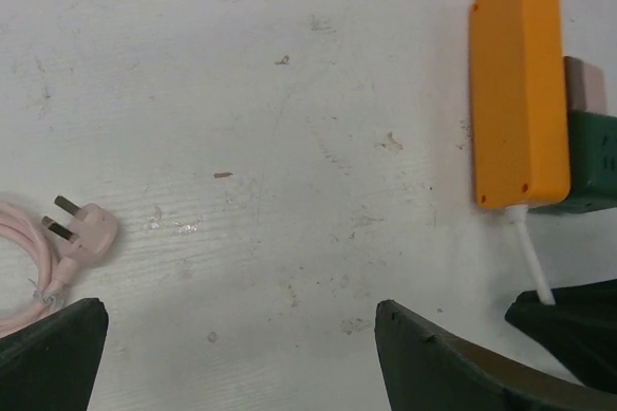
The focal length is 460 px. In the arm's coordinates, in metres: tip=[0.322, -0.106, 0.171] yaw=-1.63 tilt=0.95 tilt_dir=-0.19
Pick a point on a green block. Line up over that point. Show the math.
Green block: at (606, 138)
Where the gripper would land: (207, 294)
Offset right in the picture ≈ 0.246 m
Offset up in the picture ≈ 0.099 m
Picture right, in the arm's axes = (cos(yaw), sin(yaw)) = (cos(-1.63), sin(-1.63)) = (-0.059, -0.998)
Picture up, in the arm's axes = (-sin(yaw), cos(yaw)) = (0.998, -0.059)
Move = offset right · picture right + offset up · picture up = 0.246 · (-0.059, -0.998) + 0.099 · (0.998, -0.059) = (0.084, -0.251) m
Target = tip + move = (0.322, -0.106) + (0.084, -0.251) = (0.406, -0.357) m
Length of the move = √(0.084² + (-0.251)²) = 0.265 m
Lined up before moving (within 0.02 m)? 0.265 ≥ 0.02, so no
